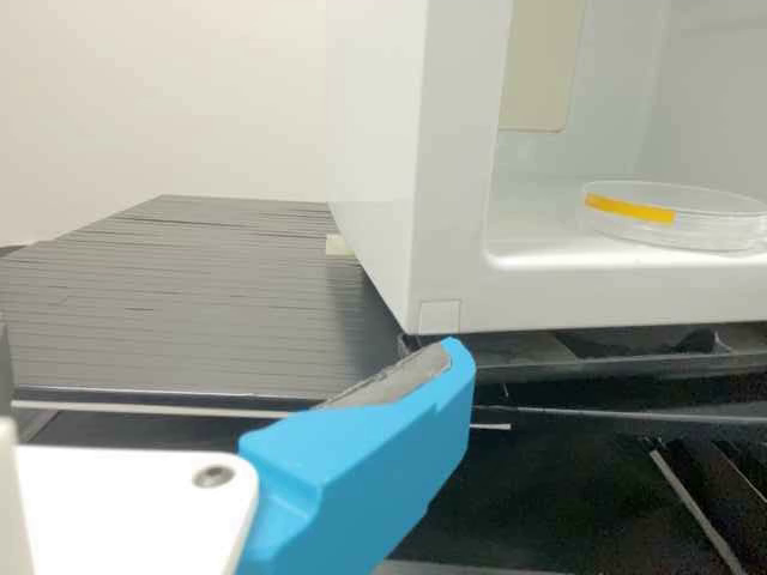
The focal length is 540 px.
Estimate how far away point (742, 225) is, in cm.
25.6
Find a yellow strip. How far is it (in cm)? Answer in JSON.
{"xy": [605, 204], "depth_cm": 28.4}
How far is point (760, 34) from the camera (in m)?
0.386
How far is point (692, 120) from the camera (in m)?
0.451
